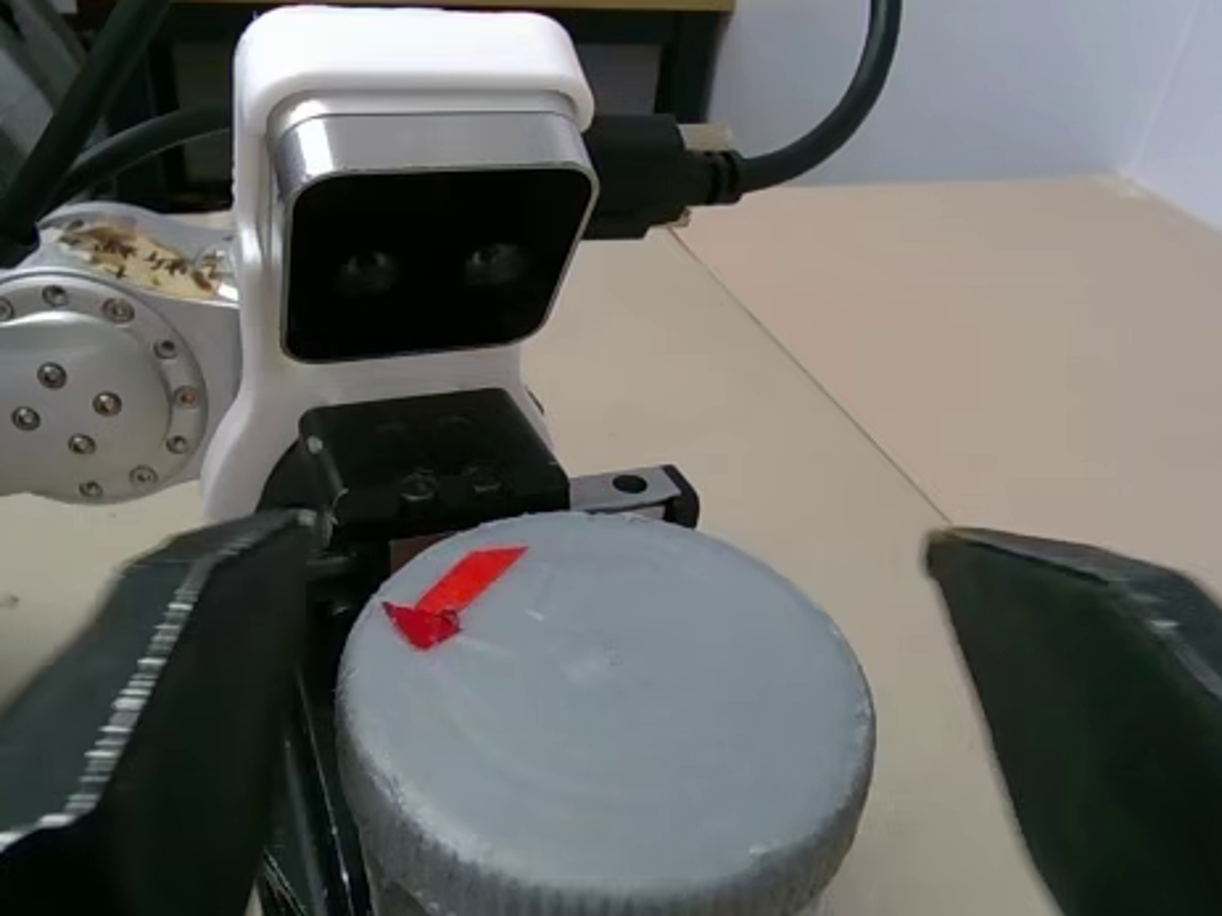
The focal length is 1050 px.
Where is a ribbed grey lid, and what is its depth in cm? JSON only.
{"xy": [603, 716], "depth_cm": 8.8}
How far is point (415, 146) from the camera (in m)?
0.125
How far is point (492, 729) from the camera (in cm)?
8.6
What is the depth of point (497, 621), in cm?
9.7
